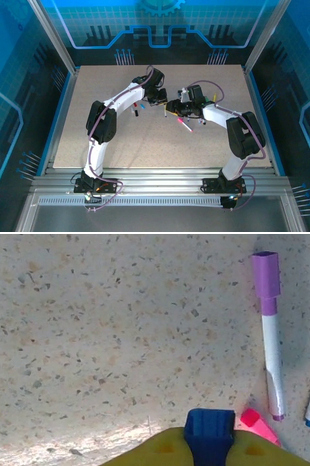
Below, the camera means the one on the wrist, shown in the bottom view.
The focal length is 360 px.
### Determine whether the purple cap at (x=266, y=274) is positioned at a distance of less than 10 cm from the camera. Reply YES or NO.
NO

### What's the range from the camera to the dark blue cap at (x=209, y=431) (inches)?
3 in

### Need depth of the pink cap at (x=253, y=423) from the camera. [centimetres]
21 cm

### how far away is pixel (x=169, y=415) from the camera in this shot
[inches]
8 in

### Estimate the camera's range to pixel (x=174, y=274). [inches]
7 in

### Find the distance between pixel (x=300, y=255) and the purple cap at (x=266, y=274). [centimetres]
4 cm

